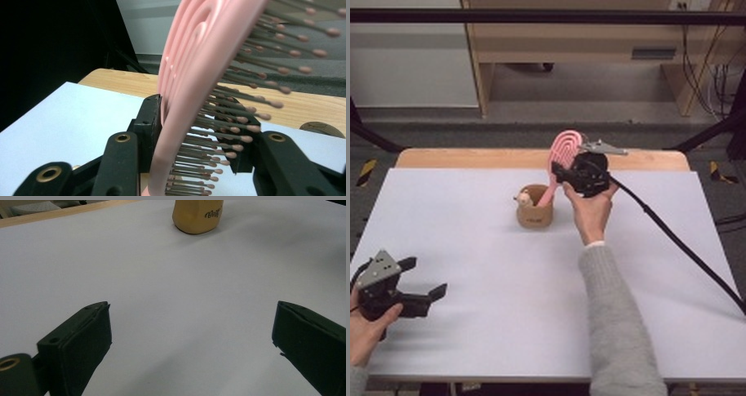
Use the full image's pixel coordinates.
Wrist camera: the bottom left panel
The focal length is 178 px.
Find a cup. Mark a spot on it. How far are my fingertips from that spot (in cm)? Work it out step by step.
Where the fingertips would meet: pixel (188, 309), depth ≈ 11.4 cm
Cup: pixel (197, 215), depth ≈ 27.4 cm
Ahead = object depth − fingertip depth = 27.4 − 11.4 = 16.0 cm
Right of the fingertips ≈ 2.9 cm
Down from the fingertips ≈ -13.5 cm
Distance = √(ahead² + right² + down²) = √(16.0² + 2.9² + (-13.5)²) = 21.1 cm
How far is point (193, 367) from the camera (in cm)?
14.5
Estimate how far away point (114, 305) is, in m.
0.184
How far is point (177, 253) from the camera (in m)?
0.258
